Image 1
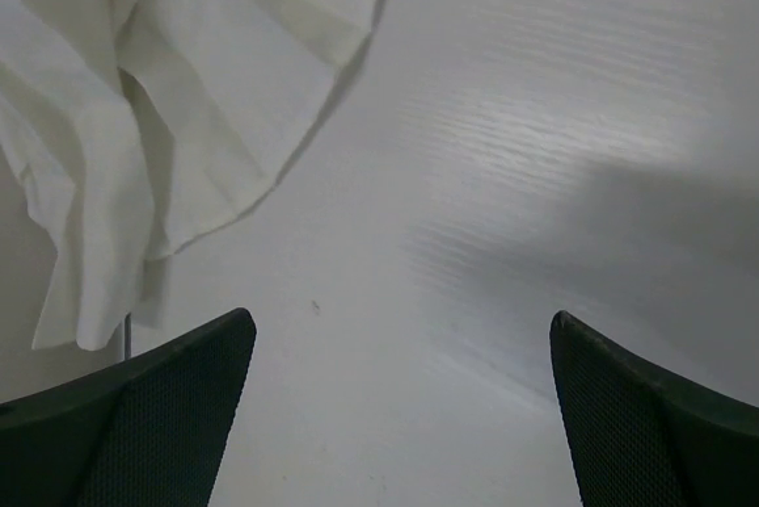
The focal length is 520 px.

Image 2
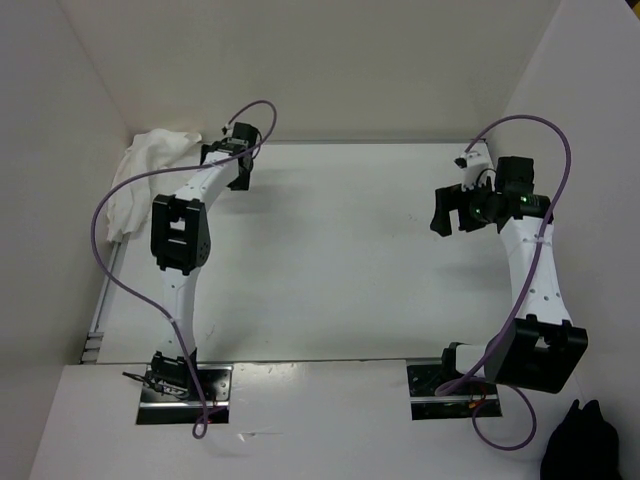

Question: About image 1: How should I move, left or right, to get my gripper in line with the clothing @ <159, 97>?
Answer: Left.

